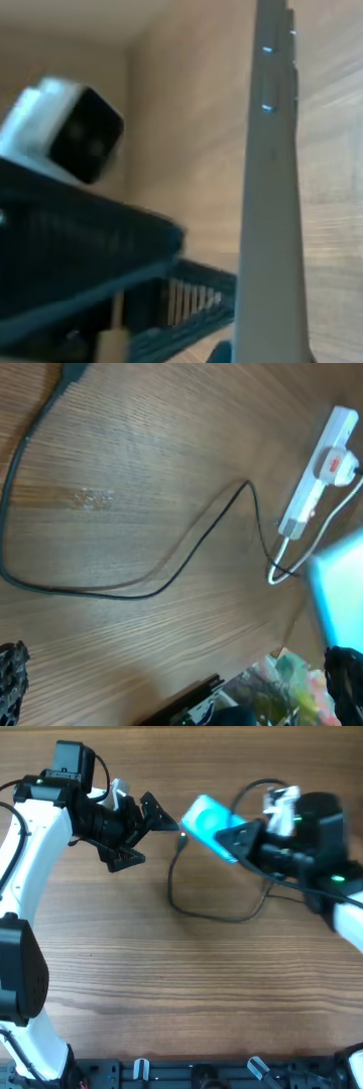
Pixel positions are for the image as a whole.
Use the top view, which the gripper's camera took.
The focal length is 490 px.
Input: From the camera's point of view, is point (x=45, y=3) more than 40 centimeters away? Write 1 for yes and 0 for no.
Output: 1
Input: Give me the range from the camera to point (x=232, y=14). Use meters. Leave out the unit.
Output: 0.557
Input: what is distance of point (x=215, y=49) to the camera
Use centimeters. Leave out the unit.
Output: 59.2
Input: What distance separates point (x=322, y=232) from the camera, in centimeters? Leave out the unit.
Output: 38.5
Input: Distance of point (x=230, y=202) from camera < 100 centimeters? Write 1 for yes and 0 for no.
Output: 1
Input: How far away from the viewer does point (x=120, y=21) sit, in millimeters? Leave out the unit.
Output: 843
